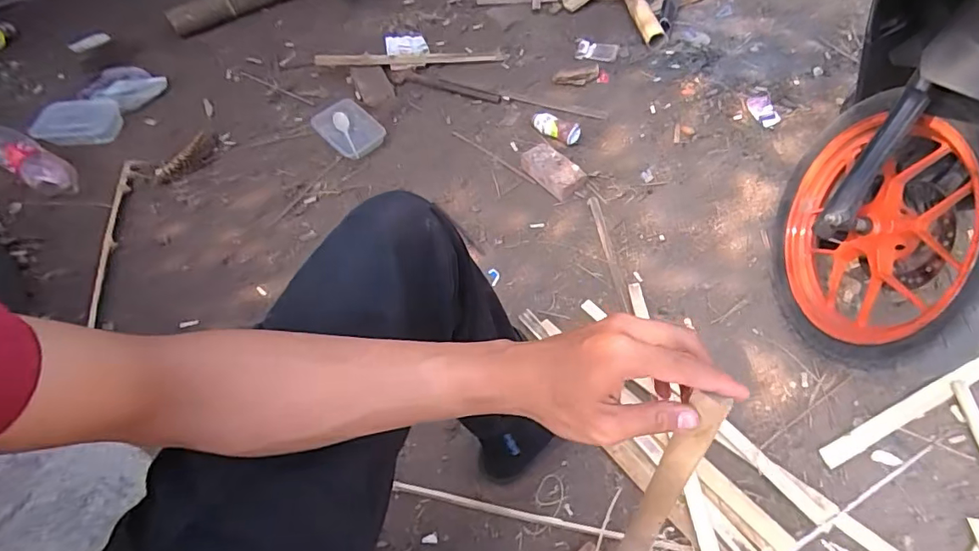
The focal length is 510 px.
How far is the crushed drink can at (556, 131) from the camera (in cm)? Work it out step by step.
Endpoints: (532, 119), (580, 137)
Physical span ~ 13.0 cm
Apparent span = sqrt((580 - 532)**2 + (137 - 119)**2) = 51 px
Depth = focal length * physical span / apparent span = 510 * 13.0 / 51 = 130.0 cm
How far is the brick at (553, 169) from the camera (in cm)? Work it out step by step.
Endpoints: (527, 149), (575, 189)
Physical span ~ 14.8 cm
Apparent span = sqrt((575 - 527)**2 + (189 - 149)**2) = 62 px
Depth = focal length * physical span / apparent span = 510 * 14.8 / 62 = 121.7 cm
